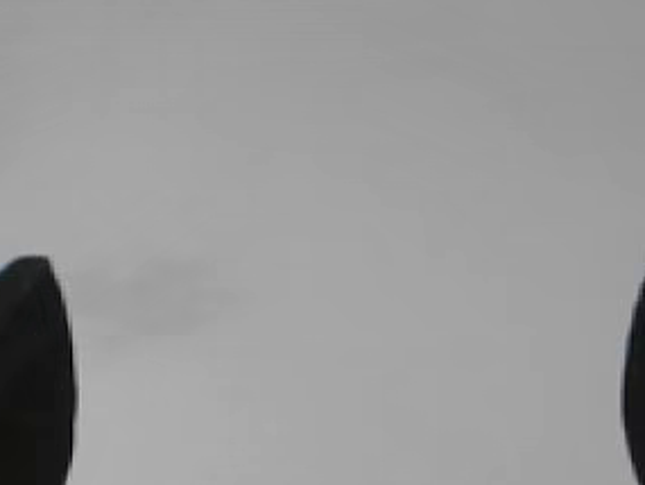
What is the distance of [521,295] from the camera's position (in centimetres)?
36.2

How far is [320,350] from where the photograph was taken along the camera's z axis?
1.167 feet

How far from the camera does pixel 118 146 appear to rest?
398 mm

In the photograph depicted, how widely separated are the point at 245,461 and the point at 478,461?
0.225 ft

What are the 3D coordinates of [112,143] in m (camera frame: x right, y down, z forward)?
(-0.075, -0.035, 0.399)

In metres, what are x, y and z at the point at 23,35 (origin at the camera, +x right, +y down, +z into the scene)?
(-0.115, -0.080, 0.426)

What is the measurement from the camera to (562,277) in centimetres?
36.5

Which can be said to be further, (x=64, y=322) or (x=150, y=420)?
(x=150, y=420)

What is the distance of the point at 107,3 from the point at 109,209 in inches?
3.79

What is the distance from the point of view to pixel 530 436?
0.339m

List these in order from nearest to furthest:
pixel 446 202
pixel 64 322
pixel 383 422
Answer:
pixel 64 322 → pixel 383 422 → pixel 446 202

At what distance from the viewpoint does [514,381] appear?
347 millimetres

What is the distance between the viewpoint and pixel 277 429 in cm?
34.3

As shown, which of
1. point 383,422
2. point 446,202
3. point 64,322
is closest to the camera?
point 64,322

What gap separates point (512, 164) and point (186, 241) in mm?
116

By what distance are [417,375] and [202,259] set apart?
0.081 m

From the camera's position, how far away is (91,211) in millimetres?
384

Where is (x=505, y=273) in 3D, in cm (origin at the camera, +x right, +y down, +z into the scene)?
(6.0, 1.0, 36.6)

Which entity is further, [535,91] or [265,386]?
[535,91]

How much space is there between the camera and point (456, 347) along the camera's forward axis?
35.4 centimetres

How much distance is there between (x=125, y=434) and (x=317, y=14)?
176mm

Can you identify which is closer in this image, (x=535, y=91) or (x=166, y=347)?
(x=166, y=347)

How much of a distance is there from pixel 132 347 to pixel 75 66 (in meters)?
0.119
